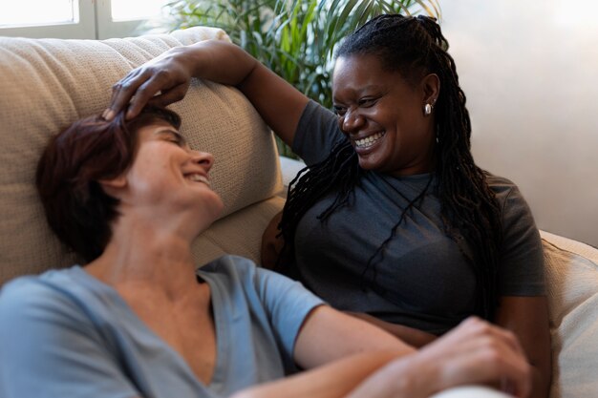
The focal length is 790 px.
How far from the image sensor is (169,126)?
126 centimetres

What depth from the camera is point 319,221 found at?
1.52 metres

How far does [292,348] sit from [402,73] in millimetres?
602

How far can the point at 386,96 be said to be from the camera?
1482 mm

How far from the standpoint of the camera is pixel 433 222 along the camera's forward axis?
145 centimetres

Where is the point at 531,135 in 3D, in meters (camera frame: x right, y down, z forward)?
(0.80, -0.22, 2.71)

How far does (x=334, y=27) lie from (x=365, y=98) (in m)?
0.72

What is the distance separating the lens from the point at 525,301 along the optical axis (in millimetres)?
1433

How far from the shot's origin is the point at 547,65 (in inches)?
103

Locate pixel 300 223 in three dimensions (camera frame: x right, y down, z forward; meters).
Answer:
(0.00, 0.05, 1.55)

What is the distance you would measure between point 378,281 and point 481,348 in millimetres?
506

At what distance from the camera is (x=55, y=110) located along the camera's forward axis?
1251mm

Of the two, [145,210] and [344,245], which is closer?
[145,210]

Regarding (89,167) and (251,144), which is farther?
(251,144)

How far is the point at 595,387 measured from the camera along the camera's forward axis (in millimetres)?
1398

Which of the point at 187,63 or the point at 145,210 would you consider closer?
the point at 145,210

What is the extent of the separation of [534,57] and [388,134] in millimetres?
1340

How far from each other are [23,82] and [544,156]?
1.95 metres

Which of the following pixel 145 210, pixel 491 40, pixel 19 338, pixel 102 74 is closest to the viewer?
pixel 19 338

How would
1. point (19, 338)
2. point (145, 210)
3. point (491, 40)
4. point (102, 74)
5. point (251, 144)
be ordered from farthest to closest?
point (491, 40)
point (251, 144)
point (102, 74)
point (145, 210)
point (19, 338)

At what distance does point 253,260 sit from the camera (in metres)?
1.60

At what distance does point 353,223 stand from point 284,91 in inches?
13.7

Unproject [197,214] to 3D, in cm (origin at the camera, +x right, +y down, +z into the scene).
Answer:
(-15, 2, 116)
